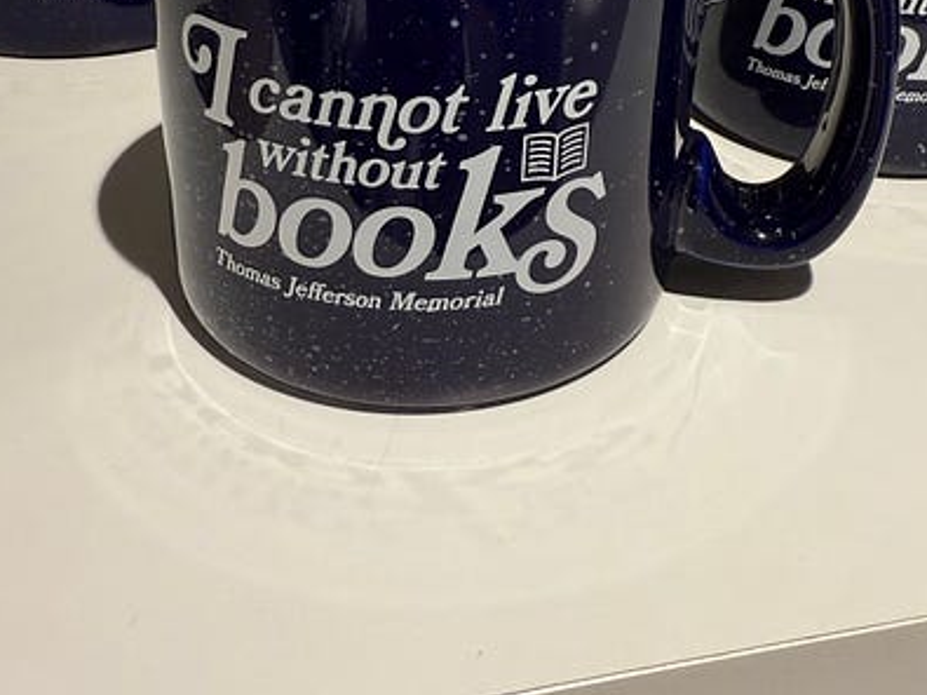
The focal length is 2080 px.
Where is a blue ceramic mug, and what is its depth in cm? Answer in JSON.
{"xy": [470, 73], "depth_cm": 32.4}
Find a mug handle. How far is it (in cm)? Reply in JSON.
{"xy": [848, 95], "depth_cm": 37.7}
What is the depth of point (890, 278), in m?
0.401
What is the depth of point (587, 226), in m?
0.344
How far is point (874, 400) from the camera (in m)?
0.362
